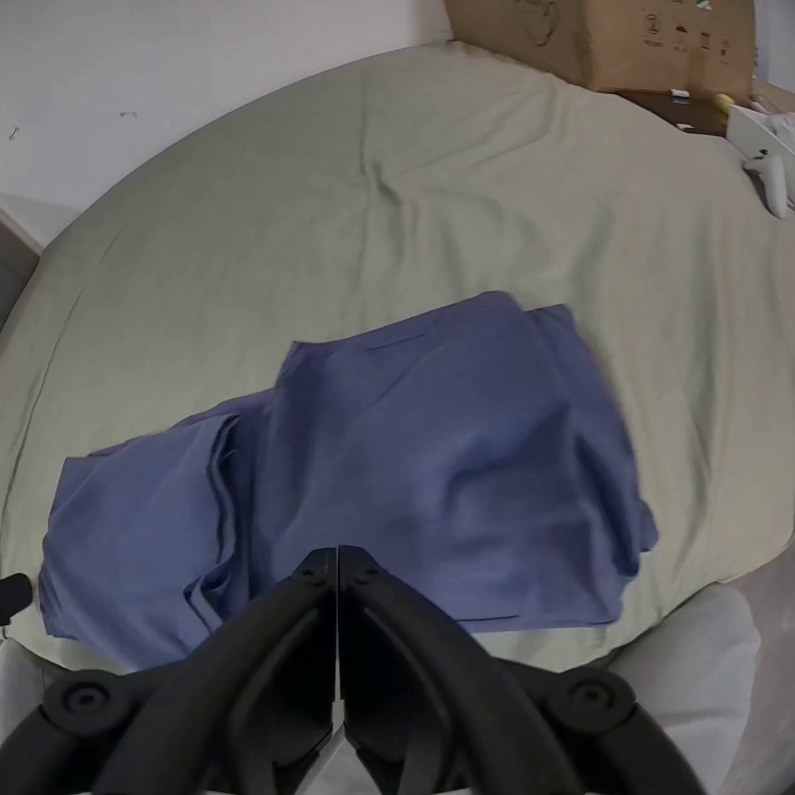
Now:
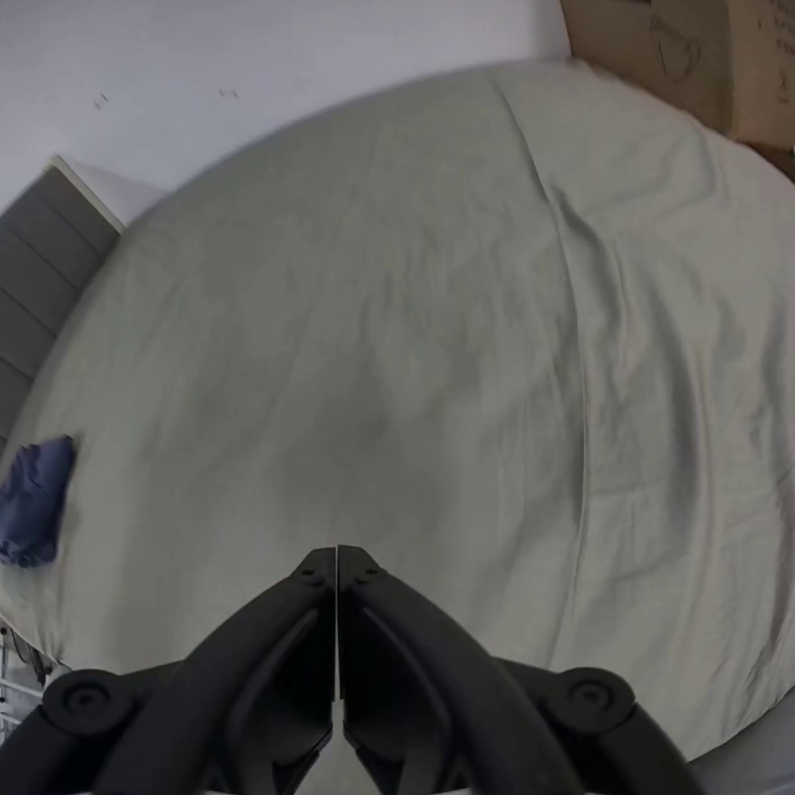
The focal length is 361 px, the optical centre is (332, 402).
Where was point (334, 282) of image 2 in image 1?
[188, 275]
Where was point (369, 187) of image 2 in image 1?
[229, 189]
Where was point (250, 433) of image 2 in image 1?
[122, 404]
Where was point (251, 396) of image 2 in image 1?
[125, 376]
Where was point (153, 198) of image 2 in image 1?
[68, 219]
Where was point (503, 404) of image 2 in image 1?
[293, 346]
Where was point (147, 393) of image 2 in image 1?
[57, 391]
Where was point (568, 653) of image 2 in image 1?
hidden
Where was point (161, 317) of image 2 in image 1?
[68, 326]
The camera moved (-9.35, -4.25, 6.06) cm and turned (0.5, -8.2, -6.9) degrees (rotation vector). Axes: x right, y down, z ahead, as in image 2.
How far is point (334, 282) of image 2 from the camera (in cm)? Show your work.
Match in image 1: (188, 275)
Lens distortion: too large to triangulate
Depth by eye ≈ 33.7 cm
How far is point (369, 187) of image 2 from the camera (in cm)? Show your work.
Match in image 1: (229, 189)
Lens distortion: too large to triangulate
Depth by eye ≈ 41.1 cm
